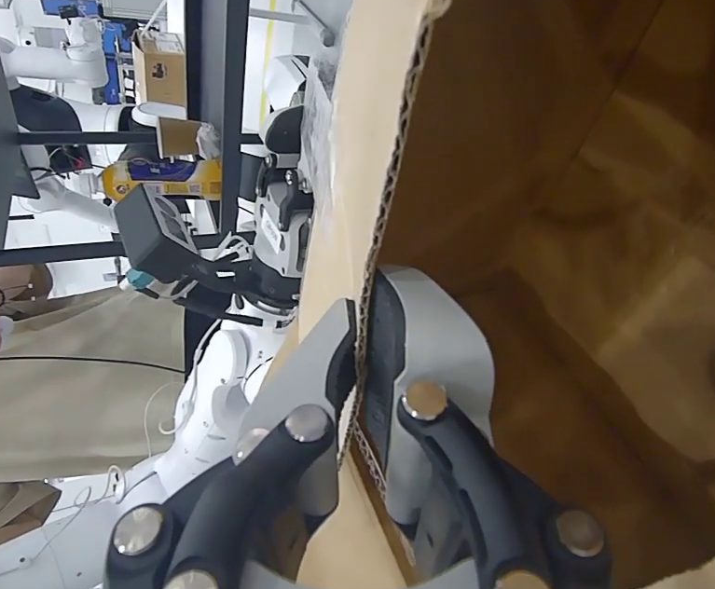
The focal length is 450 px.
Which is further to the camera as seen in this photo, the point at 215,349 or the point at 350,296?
the point at 215,349

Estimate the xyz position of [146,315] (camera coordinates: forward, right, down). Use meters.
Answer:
(0.873, -0.403, 0.040)

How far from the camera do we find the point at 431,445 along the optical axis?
0.076 meters

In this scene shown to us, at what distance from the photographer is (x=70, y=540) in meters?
0.482

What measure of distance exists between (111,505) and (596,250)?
559 mm

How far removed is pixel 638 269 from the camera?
0.228m

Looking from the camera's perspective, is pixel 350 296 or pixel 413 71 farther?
pixel 350 296

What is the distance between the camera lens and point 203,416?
45.6 cm

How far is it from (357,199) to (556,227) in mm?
182

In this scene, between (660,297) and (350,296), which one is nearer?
(350,296)

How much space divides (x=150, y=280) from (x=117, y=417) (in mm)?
644

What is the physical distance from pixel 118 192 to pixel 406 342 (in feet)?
2.137

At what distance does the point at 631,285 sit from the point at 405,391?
202 mm

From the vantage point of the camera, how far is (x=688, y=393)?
0.694 ft

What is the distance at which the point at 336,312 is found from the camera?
113 millimetres

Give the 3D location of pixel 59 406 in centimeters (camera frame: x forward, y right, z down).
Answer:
(79.2, -51.2, 19.2)

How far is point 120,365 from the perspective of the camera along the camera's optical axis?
83.5 centimetres

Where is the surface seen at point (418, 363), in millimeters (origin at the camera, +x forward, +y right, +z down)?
(91, 12, 14)

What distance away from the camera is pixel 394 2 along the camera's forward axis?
0.087m

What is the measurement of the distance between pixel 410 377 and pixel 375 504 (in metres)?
0.146

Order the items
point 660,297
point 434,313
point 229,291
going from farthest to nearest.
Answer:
point 229,291 → point 660,297 → point 434,313

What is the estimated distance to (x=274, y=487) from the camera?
2.89 inches

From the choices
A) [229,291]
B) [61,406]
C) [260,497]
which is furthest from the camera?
[61,406]
